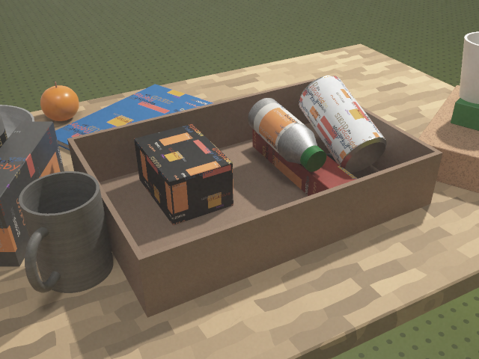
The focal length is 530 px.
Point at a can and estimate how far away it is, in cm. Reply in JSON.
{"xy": [342, 123], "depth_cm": 66.1}
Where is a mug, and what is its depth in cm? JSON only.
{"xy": [65, 235], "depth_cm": 50.4}
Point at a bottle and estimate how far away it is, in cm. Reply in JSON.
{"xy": [286, 134], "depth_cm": 65.4}
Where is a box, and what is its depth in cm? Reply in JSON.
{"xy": [184, 173], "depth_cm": 61.0}
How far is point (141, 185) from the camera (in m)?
0.70
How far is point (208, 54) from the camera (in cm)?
332.7
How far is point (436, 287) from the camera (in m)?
0.55
